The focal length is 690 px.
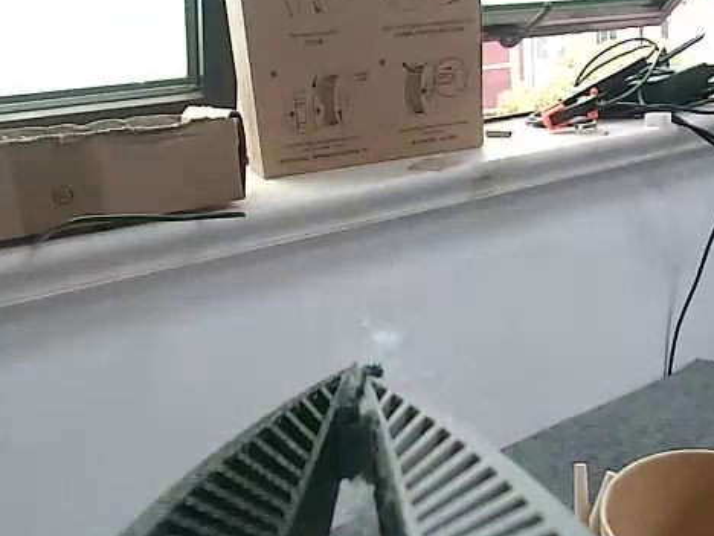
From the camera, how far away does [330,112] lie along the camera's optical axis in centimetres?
50.2

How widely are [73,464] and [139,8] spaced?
402 mm

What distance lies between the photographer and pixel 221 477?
9.9cm

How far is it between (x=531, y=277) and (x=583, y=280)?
0.059 meters

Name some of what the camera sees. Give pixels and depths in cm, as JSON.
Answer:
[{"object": "sill", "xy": [394, 191], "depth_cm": 48.4}, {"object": "cardboard box", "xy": [350, 40], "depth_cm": 48.9}, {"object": "white wall", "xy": [197, 359], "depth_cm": 45.1}]

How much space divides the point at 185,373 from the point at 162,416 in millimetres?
31

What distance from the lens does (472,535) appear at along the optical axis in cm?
8.8

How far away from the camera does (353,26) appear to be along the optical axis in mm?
487

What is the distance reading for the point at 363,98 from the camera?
50.8 centimetres

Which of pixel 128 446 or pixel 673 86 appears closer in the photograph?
pixel 128 446

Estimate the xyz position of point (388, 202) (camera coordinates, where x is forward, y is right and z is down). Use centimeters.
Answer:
(48.4, 2.2, -4.6)

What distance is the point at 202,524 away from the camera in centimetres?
9.1

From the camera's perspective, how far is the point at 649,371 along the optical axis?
68.0cm

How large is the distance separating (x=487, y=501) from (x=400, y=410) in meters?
0.025

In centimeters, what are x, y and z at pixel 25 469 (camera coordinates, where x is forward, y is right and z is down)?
(41.6, -19.8, 12.0)

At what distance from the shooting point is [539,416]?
2.046 ft

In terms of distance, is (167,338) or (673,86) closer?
(167,338)
